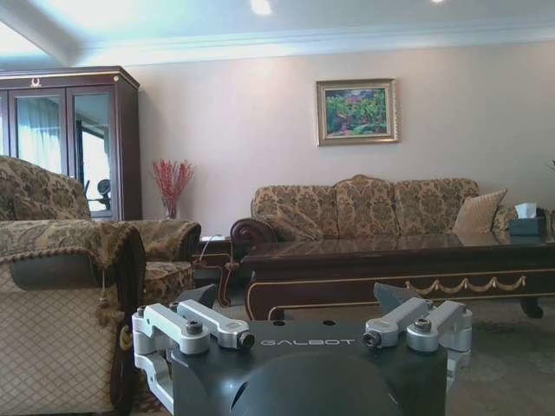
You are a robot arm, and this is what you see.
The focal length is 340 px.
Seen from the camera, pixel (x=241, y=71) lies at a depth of 11.0 feet.
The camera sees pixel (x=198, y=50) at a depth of 11.0 feet.
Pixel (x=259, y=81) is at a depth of 11.0 feet.
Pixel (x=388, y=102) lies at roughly 10.9 feet from the camera.
